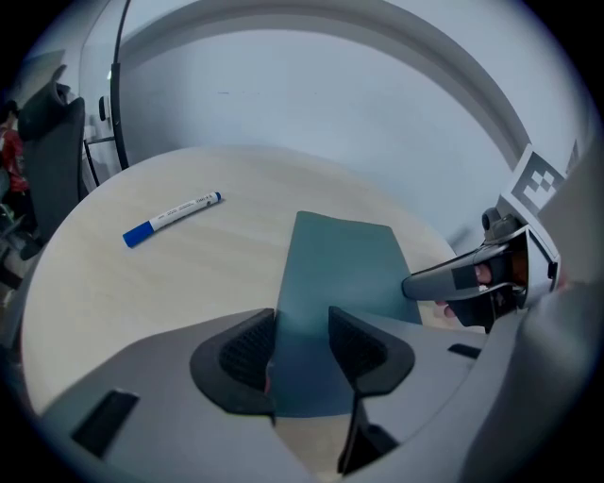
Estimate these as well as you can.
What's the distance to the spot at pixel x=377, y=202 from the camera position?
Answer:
38.0 centimeters
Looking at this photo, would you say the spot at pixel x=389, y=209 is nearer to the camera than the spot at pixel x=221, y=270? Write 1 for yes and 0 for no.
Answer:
0
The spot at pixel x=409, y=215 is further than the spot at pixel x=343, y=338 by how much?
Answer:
30.4 centimeters
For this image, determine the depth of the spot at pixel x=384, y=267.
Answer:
16.2 centimeters
